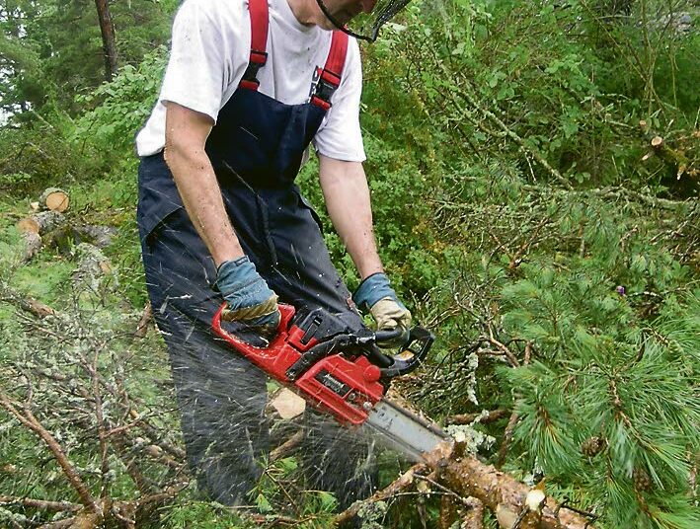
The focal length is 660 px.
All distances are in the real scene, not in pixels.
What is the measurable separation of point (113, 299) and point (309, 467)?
2384 mm

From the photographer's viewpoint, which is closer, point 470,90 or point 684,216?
point 684,216

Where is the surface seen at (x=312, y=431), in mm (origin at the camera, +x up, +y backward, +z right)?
(-724, -2865, -162)

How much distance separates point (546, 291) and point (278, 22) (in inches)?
53.7

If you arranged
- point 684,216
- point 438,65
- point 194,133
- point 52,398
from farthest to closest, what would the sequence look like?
point 438,65, point 684,216, point 52,398, point 194,133

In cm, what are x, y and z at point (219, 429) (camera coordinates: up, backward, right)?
(-63, -252, -50)

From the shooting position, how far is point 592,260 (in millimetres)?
3039

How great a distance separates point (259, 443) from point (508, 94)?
3.63 m

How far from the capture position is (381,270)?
2711 mm

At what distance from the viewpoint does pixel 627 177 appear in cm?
545

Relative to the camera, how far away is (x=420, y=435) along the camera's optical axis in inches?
87.4

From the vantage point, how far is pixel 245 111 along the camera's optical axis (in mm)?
2398

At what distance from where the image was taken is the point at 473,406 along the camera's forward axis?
2.96 metres

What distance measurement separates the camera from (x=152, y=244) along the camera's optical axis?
2.57 m

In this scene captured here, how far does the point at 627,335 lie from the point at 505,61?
3929 millimetres

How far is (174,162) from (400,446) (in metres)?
1.22

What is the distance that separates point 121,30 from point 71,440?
14.7 m

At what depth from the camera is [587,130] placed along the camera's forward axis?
18.2 ft

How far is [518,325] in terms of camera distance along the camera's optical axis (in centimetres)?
239

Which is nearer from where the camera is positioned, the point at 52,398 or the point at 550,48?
the point at 52,398

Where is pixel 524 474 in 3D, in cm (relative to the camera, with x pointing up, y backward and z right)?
(-73, -231, 61)

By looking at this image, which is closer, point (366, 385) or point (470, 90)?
point (366, 385)

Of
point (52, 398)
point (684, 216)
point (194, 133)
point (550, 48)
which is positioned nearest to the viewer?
point (194, 133)
